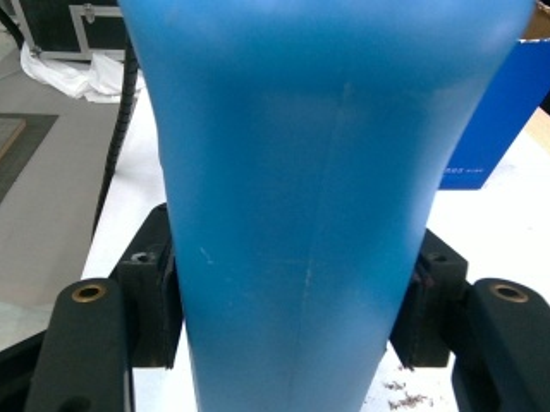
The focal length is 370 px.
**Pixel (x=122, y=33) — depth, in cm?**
166.1

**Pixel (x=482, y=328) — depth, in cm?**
6.7

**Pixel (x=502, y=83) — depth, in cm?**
32.6

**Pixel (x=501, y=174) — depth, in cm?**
43.8

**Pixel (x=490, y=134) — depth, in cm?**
36.5

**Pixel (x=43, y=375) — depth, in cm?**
4.7

